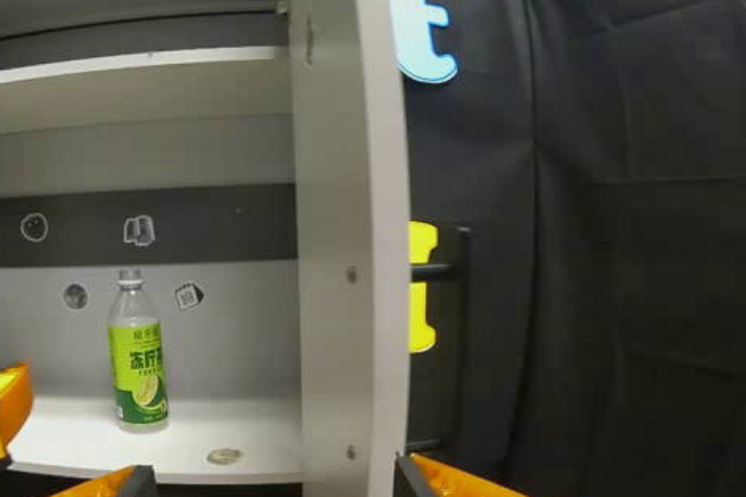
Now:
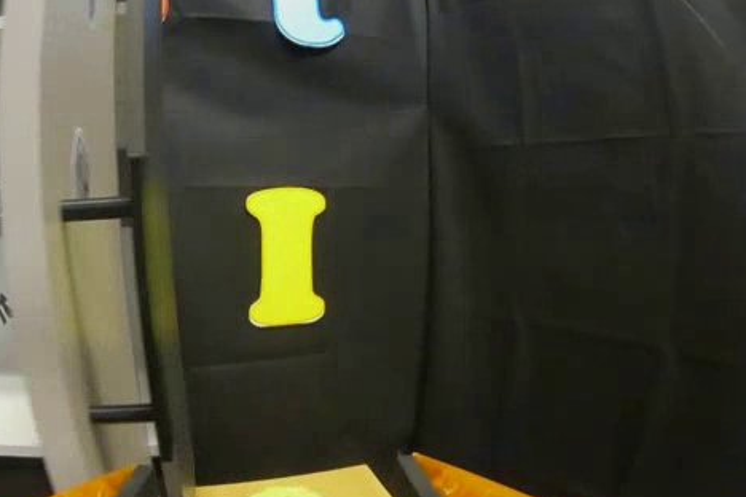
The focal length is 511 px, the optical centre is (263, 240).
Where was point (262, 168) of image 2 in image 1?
hidden
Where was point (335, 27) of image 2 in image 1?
[449, 63]
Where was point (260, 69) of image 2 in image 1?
hidden
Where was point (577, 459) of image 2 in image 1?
[664, 482]
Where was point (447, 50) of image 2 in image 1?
[552, 86]
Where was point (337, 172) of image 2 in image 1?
[449, 207]
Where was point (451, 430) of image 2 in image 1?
[544, 455]
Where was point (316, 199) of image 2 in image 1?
[430, 233]
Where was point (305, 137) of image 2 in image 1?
[423, 171]
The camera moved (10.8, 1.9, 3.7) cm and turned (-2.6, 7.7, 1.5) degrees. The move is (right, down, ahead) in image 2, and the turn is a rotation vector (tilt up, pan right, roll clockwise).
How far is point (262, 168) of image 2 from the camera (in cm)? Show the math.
Match in image 1: hidden, so can't triangulate
Depth by eye ≈ 103.1 cm
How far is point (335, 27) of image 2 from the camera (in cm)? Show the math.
Match in image 1: (449, 63)
Lens distortion: too large to triangulate
Depth by eye ≈ 103.9 cm
